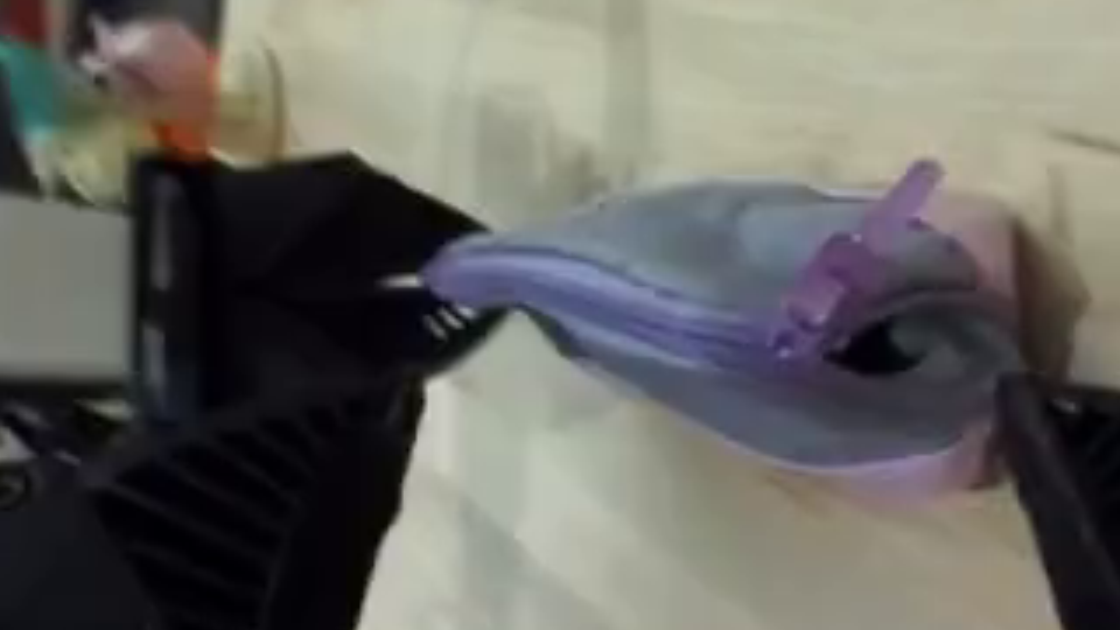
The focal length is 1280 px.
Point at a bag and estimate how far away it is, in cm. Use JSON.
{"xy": [789, 306], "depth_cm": 30.0}
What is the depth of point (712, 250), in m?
0.323
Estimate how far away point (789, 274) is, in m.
0.310
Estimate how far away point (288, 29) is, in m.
0.844
